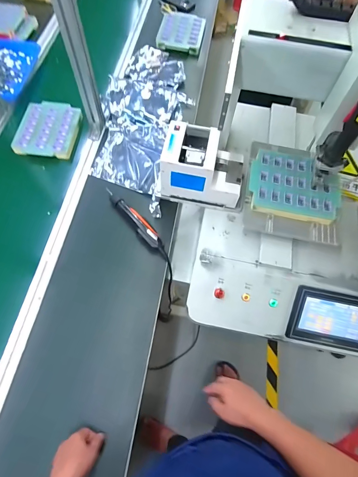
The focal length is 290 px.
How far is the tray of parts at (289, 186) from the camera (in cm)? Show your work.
Edges: (249, 178), (341, 194)
Actual size: about 24.0 cm
Size in the image = sqrt((341 - 249)^2 + (194 - 178)^2) = 93 px
Distance = focal length * actual size / size in the image = 290 * 24.0 / 93 = 74.8 cm
